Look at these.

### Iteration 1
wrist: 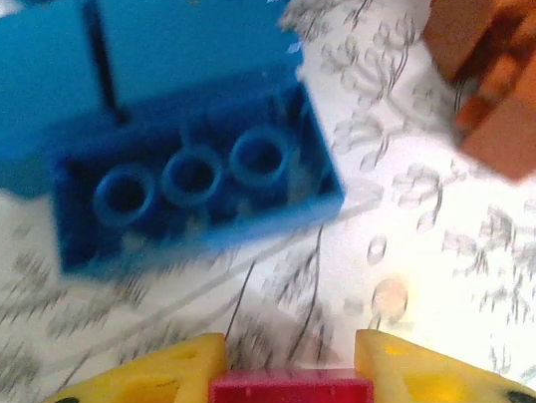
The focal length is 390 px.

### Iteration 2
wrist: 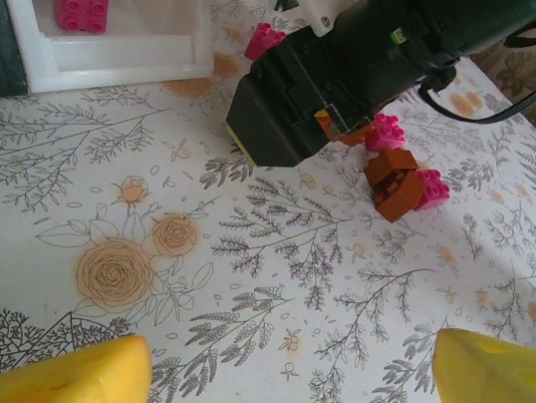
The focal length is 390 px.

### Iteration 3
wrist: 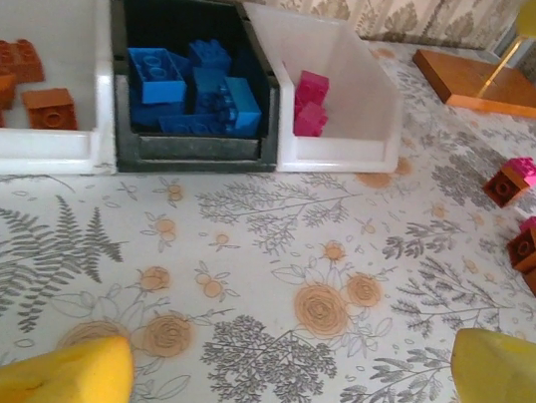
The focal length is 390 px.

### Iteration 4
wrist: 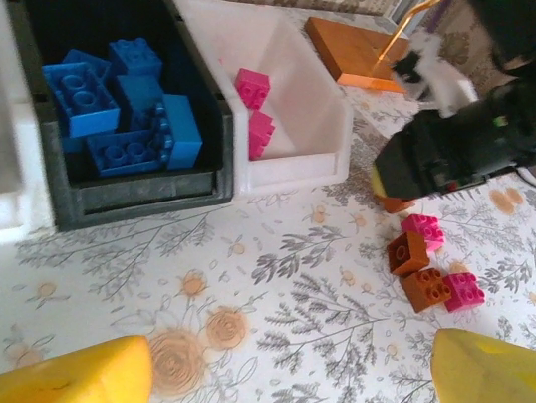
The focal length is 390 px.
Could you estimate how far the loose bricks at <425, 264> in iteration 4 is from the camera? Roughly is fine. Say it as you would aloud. thirteen inches
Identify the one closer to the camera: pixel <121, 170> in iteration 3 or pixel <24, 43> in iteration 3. pixel <121, 170> in iteration 3
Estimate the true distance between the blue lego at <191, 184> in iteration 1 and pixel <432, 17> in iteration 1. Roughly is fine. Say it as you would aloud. three inches
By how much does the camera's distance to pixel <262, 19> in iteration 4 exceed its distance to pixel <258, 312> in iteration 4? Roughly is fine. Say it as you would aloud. four inches
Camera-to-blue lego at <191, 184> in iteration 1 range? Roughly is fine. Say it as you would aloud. four inches
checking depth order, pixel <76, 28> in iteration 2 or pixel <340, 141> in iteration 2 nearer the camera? pixel <76, 28> in iteration 2
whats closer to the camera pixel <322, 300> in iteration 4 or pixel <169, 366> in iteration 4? pixel <169, 366> in iteration 4
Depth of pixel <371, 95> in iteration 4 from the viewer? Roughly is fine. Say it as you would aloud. twenty-one inches
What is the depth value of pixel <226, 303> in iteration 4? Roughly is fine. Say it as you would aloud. eleven inches
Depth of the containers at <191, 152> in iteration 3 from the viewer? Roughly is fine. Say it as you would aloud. eleven inches
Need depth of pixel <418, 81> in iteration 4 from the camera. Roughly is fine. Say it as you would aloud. thirteen inches
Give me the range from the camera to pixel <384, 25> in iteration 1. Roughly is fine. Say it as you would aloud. five inches
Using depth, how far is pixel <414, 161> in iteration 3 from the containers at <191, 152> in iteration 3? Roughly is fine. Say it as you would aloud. ten inches
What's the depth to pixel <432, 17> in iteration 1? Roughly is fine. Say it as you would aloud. four inches
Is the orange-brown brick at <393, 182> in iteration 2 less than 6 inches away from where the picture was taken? no
